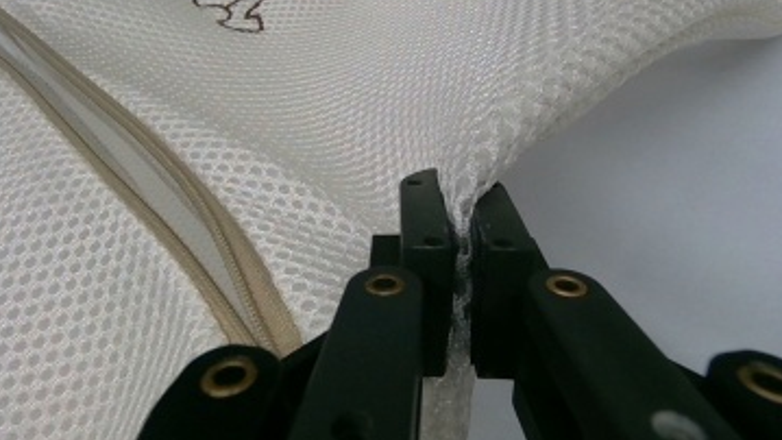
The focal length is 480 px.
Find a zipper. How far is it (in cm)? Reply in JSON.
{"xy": [149, 177], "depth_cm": 15.1}
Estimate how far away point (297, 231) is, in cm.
11.7
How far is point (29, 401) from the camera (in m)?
0.11
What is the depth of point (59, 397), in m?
0.11
